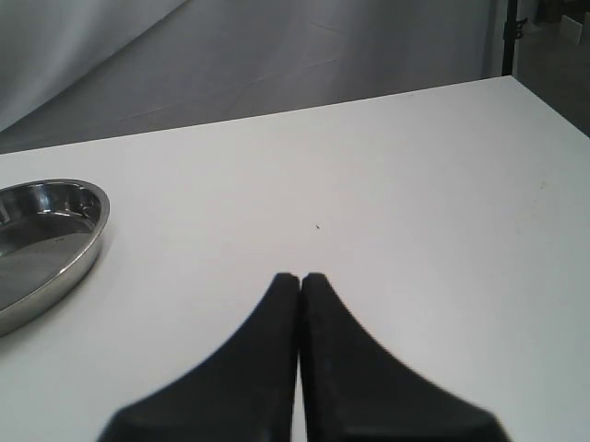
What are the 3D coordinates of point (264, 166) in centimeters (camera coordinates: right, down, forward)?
(-3.5, -4.3, 53.9)

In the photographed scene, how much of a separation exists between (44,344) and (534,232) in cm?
39.6

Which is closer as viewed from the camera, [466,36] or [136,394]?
[136,394]

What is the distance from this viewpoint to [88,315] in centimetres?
36.8

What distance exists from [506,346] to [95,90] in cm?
99.2

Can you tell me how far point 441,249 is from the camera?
376mm

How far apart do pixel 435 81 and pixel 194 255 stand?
0.816 m

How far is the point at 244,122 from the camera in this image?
65.2cm

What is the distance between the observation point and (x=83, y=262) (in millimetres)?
389

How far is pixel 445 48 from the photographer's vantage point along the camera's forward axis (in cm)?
100.5

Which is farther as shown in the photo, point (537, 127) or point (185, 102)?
point (185, 102)

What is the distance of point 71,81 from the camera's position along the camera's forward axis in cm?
100.4

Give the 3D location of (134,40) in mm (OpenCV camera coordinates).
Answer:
(-342, -349, 980)

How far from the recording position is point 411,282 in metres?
0.350

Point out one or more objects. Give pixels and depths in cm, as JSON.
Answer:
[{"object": "black stand", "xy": [510, 37], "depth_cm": 92.7}]

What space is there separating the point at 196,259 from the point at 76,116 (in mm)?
788

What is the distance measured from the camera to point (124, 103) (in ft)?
3.432

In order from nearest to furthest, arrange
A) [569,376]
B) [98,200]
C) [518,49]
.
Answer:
[569,376] → [98,200] → [518,49]
